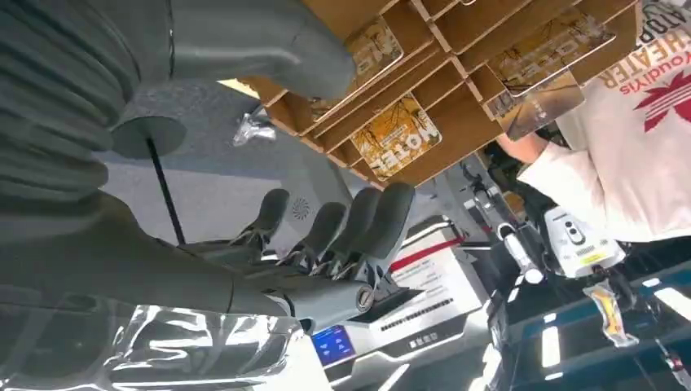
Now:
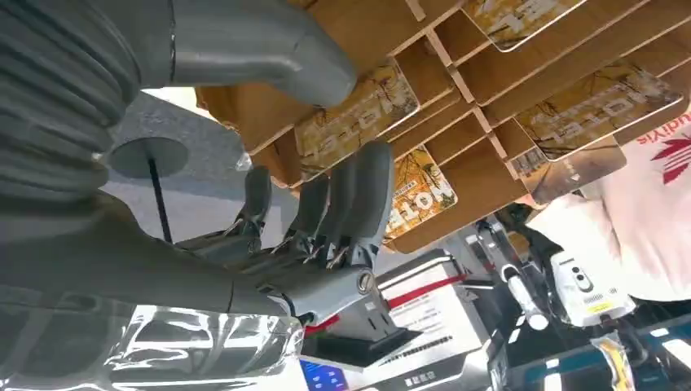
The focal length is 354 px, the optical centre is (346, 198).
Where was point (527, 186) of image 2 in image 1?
[502, 126]
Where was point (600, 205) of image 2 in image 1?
[585, 156]
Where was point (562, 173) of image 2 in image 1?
[531, 112]
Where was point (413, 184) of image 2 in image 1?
[404, 128]
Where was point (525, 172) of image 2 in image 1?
[500, 113]
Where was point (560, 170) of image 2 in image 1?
[529, 110]
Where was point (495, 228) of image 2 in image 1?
[491, 192]
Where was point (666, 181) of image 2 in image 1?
[646, 129]
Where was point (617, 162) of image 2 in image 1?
[576, 99]
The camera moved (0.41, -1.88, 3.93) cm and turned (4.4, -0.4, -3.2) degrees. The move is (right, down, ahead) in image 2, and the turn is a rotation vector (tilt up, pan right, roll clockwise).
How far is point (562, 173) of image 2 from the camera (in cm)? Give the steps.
Same point in image 1: (531, 112)
Lens distortion: small
Without the rotation = (531, 112) rotated by (-4.4, 0.4, 3.2) degrees = (535, 150)
Shift in x = 535 - 562 = -27 px
Pixels from centre = 535 - 346 = 189 px
Depth = (focal length * move right - pixels from centre * move ahead) / shift = (354 * 0.41 - 189 * 3.93) / (-27) = (145.14 - 742.77) / (-27) = -597.63 / (-27) = 22.1 cm
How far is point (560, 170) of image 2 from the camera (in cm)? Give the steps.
Same point in image 1: (529, 110)
Lens distortion: small
Without the rotation = (529, 110) rotated by (-4.4, 0.4, 3.2) degrees = (533, 148)
Shift in x = 533 - 560 = -27 px
Pixels from centre = 533 - 346 = 187 px
Depth = (focal length * move right - pixels from centre * move ahead) / shift = (354 * 0.41 - 187 * 3.93) / (-27) = (145.14 - 734.91) / (-27) = -589.77 / (-27) = 21.8 cm
